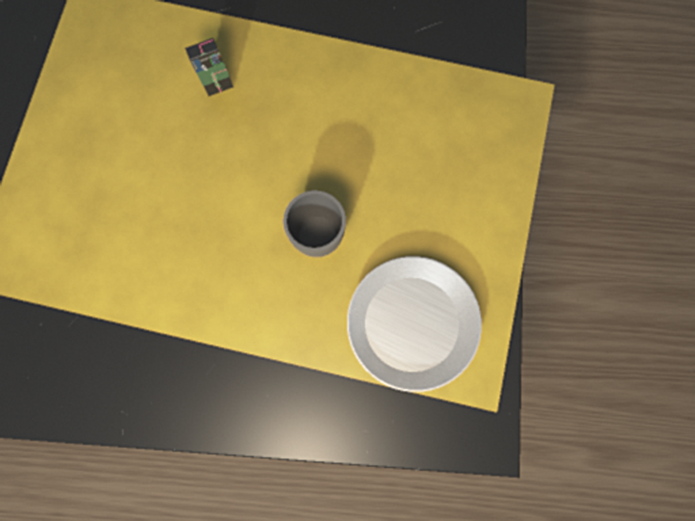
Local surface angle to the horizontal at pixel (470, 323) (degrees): 48
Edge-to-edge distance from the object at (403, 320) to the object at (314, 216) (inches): 1.8
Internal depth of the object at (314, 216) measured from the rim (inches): 2.6
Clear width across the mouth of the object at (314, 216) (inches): 2.3
